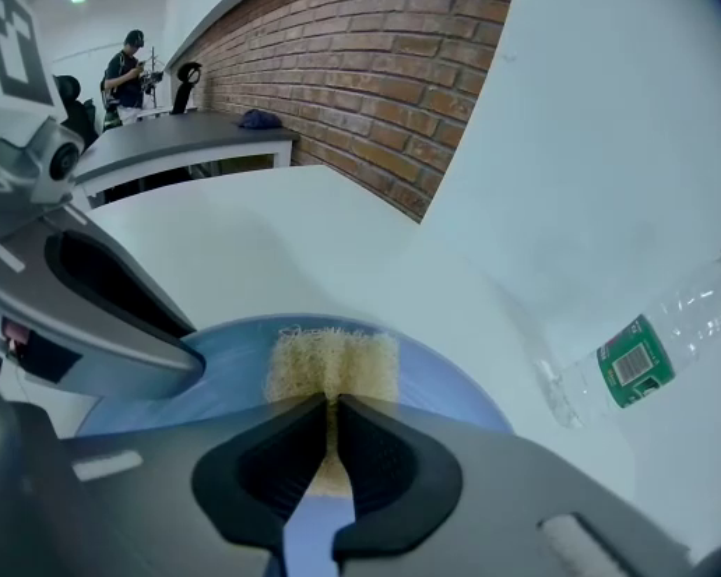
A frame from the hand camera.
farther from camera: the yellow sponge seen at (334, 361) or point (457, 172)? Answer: point (457, 172)
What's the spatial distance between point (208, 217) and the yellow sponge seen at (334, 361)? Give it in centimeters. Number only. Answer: 23.0
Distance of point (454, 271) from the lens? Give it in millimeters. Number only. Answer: 268
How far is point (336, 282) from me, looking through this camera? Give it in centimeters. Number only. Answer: 19.8
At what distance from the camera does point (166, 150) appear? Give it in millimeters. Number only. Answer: 396
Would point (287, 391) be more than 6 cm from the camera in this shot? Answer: yep
